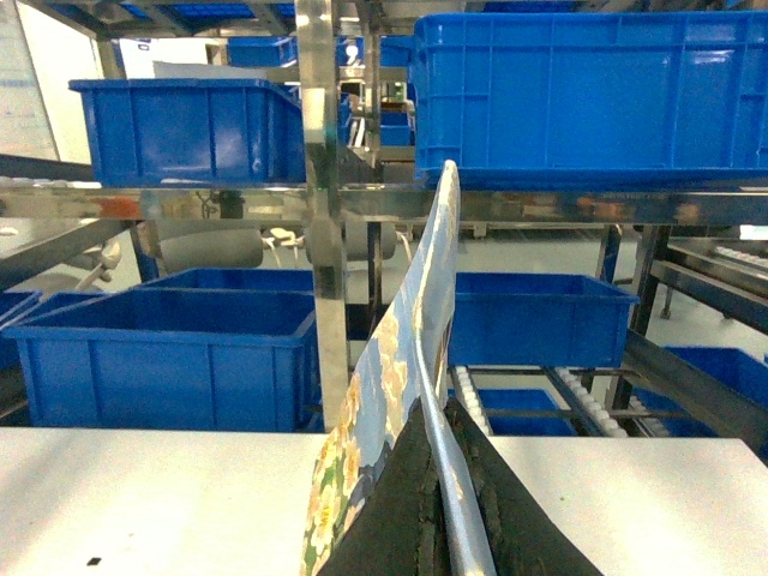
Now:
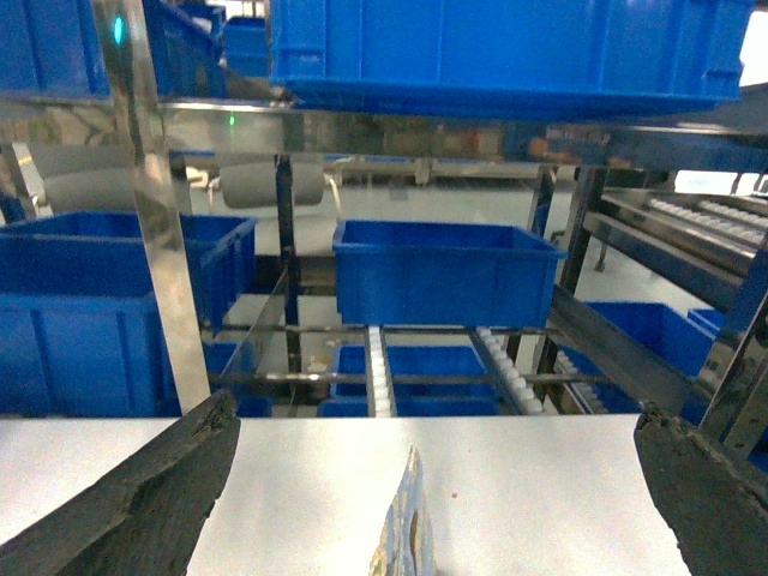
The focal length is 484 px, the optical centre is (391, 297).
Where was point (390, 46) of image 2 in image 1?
[509, 143]
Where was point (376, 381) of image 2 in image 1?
[472, 411]
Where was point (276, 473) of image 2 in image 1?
hidden
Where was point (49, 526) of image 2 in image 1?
on the gripper
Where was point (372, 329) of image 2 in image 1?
[459, 368]
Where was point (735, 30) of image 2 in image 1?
out of view
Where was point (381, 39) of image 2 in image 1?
[502, 138]
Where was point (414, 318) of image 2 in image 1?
[497, 359]
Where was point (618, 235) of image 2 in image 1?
[687, 281]
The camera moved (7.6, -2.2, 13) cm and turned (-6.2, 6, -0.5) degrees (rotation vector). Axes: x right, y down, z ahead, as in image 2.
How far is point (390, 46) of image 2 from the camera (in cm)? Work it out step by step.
Match in image 1: (509, 143)
Lens distortion: small
With the camera's turn undone = (509, 143) rotated by (6.2, -6, 0.5) degrees = (462, 88)
Parallax in x = 462 − 390 = 72 px
Pixels from centre = 462 − 391 = 71 px
Depth = (focal length × move right − pixels from centre × move ahead) / parallax = (484 × 7.6 − 71 × 13) / 72 = (3678.4 − 923) / 72 = 2755.4 / 72 = 38.3 cm
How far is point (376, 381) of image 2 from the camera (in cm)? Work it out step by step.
Match in image 1: (472, 411)
Lens distortion: small
With the camera's turn undone = (472, 411) rotated by (6.2, -6, 0.5) degrees = (419, 356)
Parallax in x = 419 − 376 = 43 px
Pixels from centre = 419 − 391 = 28 px
Depth = (focal length × move right − pixels from centre × move ahead) / parallax = (484 × 7.6 − 28 × 13) / 43 = (3678.4 − 364) / 43 = 3314.4 / 43 = 77.1 cm
